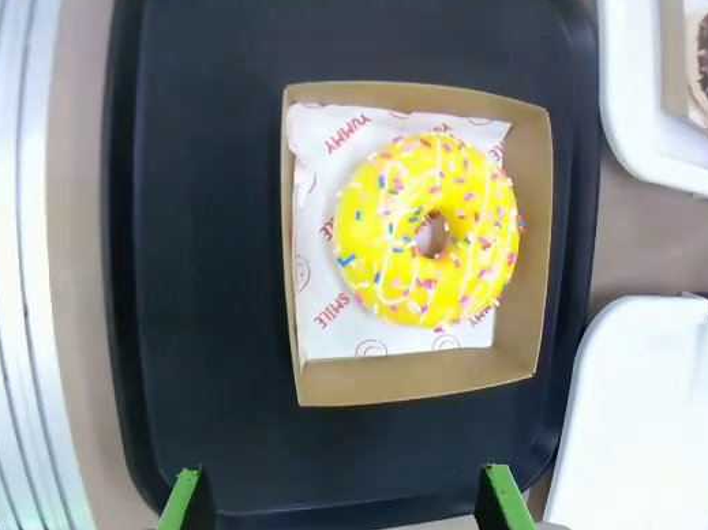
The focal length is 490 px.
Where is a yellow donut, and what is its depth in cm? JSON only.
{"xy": [426, 176], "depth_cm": 20.3}
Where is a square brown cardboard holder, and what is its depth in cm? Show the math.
Location: (332, 382)
Opposite edges: (416, 85), (416, 398)
Apparent size = 398 - 85 = 313 px
Physical size ≈ 15.0 cm
Distance = focal length × physical size / apparent size = 490 × 15.0 / 313 = 23.5 cm
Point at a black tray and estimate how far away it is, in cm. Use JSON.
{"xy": [205, 57], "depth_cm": 20.2}
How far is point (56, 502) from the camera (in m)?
0.365
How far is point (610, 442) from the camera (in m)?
0.334
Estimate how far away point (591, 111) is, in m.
0.256
